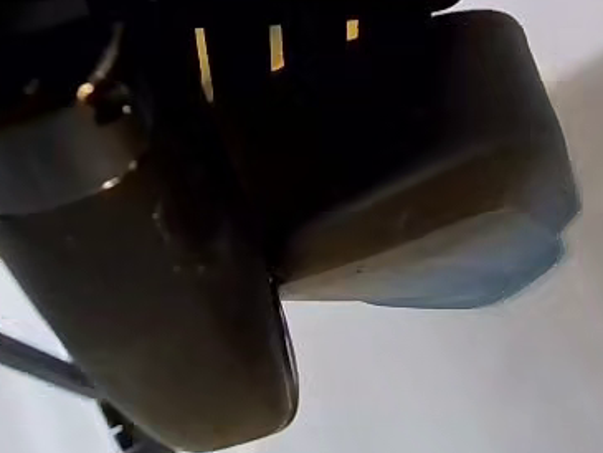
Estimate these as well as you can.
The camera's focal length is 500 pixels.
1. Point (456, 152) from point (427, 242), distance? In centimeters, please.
1.6
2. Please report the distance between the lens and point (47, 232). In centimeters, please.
6.0
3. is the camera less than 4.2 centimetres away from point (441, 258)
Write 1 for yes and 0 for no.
0
